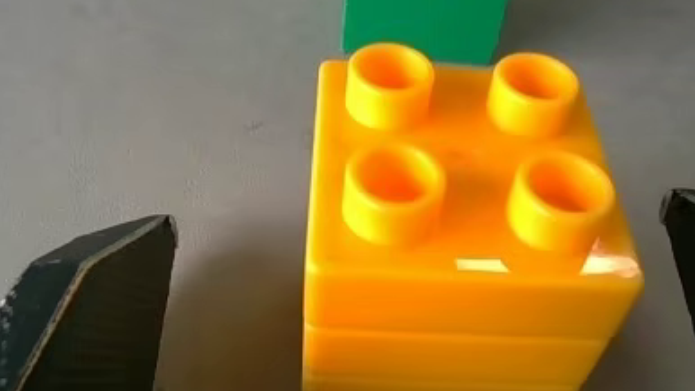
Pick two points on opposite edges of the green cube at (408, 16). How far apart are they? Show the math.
Actual size ≈ 3.0 cm
Edges: (345, 11), (501, 25)
Apparent size = √((501 - 345)² + (25 - 11)²) = 157 px
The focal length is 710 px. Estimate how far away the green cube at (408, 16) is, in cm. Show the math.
Depth = focal length · actual size / apparent size = 710 · 3.0 / 157 = 13.6 cm
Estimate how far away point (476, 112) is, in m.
0.08
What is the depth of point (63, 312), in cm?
6.7
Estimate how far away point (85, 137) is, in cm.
12.1
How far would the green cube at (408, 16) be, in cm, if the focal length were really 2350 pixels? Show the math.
Depth = focal length · actual size / apparent size = 2350 · 3.0 / 157 = 44.9 cm
